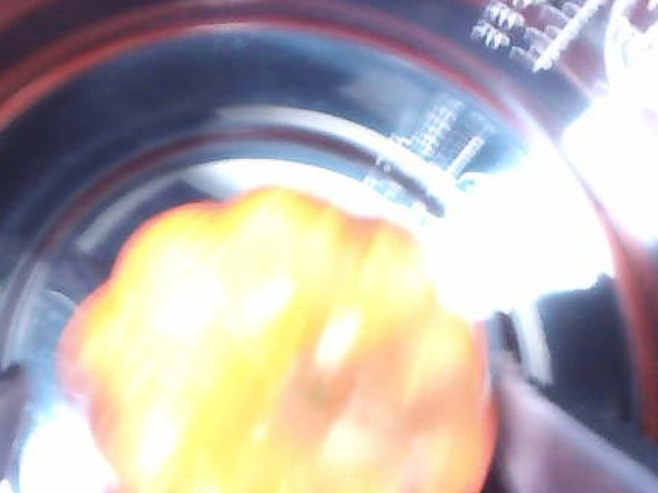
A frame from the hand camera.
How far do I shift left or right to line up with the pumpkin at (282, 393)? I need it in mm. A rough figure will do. The TCP must translate sideways to align with the pumpkin at (282, 393), by 3 millimetres to the right.
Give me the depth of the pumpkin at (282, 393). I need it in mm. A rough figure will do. From the viewpoint of this photo, the pumpkin at (282, 393) is 104 millimetres away.
